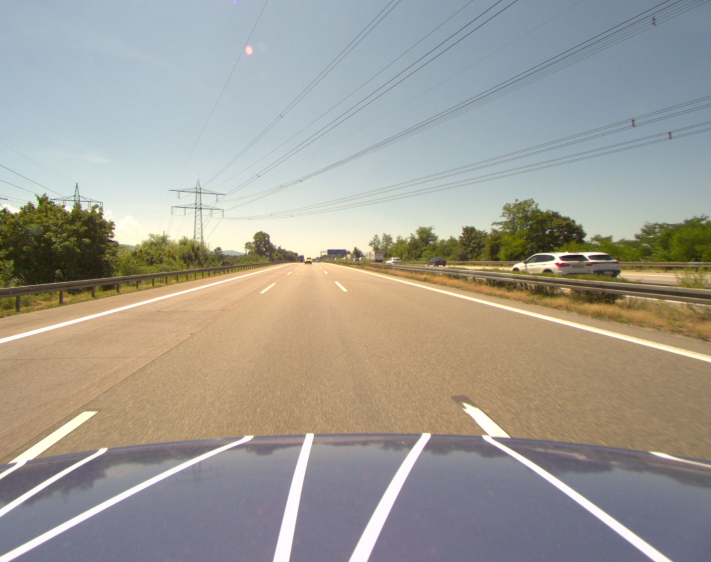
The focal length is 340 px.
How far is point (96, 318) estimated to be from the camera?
9.36 m

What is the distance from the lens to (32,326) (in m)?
8.12

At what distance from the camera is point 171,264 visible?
30676 millimetres

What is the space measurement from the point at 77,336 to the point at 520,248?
180 feet

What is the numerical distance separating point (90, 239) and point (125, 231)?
4085mm

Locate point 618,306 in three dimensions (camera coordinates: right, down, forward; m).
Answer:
(6.46, 0.60, 9.66)

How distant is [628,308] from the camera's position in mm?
10396

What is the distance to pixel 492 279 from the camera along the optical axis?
15723mm

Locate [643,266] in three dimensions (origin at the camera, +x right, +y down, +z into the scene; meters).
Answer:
(11.42, -0.65, 15.66)

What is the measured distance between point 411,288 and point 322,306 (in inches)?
283

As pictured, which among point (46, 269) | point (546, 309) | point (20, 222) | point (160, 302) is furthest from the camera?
point (46, 269)

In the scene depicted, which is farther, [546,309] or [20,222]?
[20,222]

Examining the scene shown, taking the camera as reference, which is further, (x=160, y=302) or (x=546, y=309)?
(x=160, y=302)

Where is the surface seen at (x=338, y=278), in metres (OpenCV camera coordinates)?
(-1.46, -0.21, 25.36)

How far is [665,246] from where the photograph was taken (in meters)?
33.1

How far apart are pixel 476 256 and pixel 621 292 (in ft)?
191

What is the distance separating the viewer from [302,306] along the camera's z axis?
11614mm

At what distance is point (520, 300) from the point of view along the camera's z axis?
1263 centimetres

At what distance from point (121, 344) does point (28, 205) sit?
1882cm

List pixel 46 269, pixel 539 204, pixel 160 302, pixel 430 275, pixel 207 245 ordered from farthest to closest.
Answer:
pixel 539 204 > pixel 207 245 > pixel 430 275 > pixel 46 269 > pixel 160 302

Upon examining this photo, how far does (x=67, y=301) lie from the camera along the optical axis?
46.1ft

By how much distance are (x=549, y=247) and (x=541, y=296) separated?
44433 millimetres
